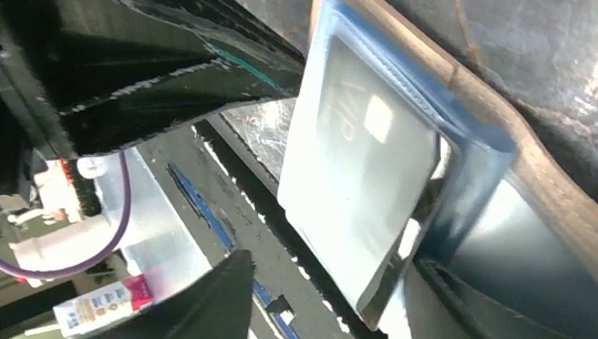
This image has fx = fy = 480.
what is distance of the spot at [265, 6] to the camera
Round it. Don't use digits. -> Nineteen centimetres
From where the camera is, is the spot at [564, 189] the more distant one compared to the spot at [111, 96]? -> No
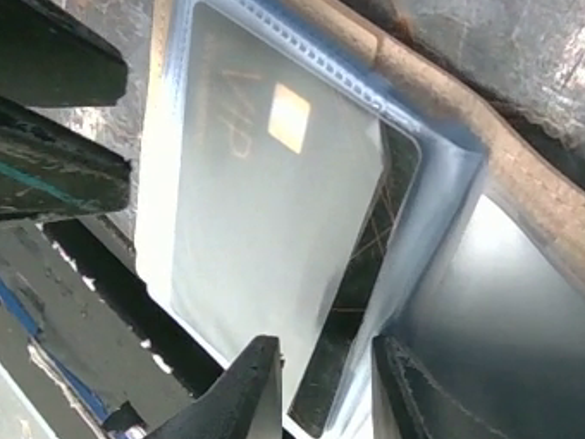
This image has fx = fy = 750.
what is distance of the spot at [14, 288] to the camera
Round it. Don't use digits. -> Thirty-one centimetres
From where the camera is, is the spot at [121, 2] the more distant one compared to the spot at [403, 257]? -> Yes
